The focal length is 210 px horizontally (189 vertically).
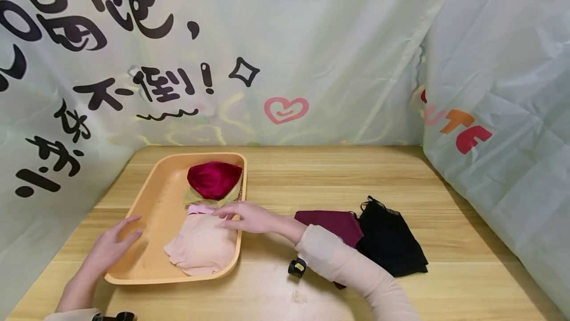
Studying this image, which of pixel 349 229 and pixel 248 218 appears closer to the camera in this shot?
pixel 248 218

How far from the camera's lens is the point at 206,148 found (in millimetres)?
725

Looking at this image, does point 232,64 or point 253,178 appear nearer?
point 232,64

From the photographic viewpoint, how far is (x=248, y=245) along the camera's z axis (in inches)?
18.70

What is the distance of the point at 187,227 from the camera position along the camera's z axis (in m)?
0.473

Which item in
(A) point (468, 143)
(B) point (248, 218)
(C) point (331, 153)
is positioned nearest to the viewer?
(B) point (248, 218)

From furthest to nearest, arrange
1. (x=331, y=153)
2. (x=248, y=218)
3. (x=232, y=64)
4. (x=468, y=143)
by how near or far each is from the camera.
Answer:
(x=331, y=153), (x=468, y=143), (x=232, y=64), (x=248, y=218)

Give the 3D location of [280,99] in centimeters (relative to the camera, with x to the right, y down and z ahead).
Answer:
(-0.3, -17.6, 54.3)

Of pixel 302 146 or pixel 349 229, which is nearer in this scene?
pixel 349 229

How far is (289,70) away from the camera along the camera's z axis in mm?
475

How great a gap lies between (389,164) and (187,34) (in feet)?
2.110

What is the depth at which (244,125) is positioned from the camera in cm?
63.1

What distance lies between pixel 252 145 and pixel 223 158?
14.7cm

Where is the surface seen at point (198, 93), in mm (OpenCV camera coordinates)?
(-207, -185, 519)

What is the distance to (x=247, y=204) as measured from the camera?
1.286 ft

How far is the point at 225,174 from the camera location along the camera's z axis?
53.1cm

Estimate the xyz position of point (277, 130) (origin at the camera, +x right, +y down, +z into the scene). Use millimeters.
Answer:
(-13, -105, 654)

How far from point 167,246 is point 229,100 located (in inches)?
16.11

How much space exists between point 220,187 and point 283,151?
0.282 m

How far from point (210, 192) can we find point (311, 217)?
0.244m

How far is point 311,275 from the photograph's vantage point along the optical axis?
16.67 inches

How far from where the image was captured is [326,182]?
59.7cm

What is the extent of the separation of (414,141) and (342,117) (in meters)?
0.277
